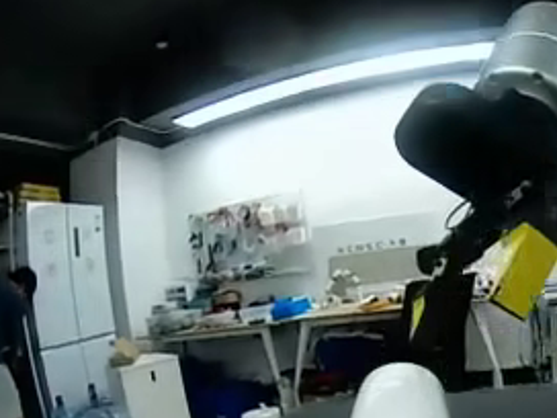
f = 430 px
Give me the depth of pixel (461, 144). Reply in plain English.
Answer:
0.25 meters.
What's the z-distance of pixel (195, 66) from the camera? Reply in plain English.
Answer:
Around 3.69 meters.
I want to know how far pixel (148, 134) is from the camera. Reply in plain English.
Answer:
Depth: 4.20 meters.
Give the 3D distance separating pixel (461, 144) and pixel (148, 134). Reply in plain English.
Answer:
4.27 meters or so.
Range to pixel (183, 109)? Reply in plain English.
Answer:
Maybe 3.79 meters.
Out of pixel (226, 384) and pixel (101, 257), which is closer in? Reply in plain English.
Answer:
Should be pixel (226, 384).
